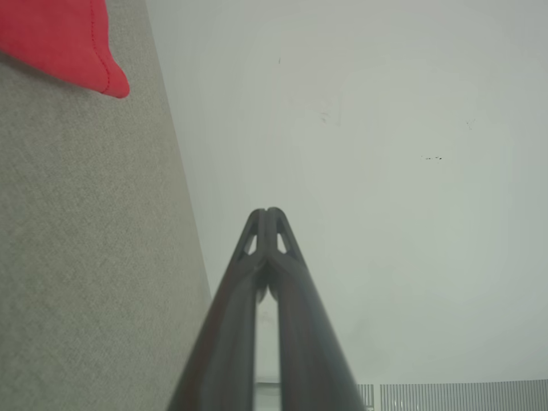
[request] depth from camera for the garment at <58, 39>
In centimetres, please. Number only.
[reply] 14.1
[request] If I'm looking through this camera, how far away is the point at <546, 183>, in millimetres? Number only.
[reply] 657
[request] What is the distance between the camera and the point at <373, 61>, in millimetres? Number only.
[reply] 507
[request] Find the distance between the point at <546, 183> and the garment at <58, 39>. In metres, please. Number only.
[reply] 0.944
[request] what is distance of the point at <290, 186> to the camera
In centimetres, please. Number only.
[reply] 66.0
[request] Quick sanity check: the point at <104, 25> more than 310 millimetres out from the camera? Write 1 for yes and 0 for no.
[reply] 0
